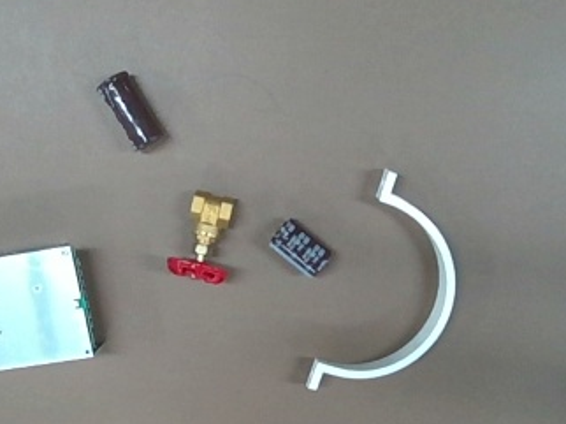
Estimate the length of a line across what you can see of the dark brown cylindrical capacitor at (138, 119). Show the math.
True size: about 6.5 cm
Endpoints: (111, 76), (154, 145)
Size in pixels = sqrt((154 - 111)^2 + (145 - 76)^2) = 81 px
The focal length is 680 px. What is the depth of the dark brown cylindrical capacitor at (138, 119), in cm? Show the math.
Depth = focal length * true size / size in pixels = 680 * 6.5 / 81 = 54.6 cm
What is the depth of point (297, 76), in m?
0.567
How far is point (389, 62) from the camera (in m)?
0.560
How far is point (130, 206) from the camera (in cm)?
59.7
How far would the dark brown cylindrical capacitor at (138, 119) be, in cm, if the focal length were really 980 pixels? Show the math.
Depth = focal length * true size / size in pixels = 980 * 6.5 / 81 = 78.6 cm
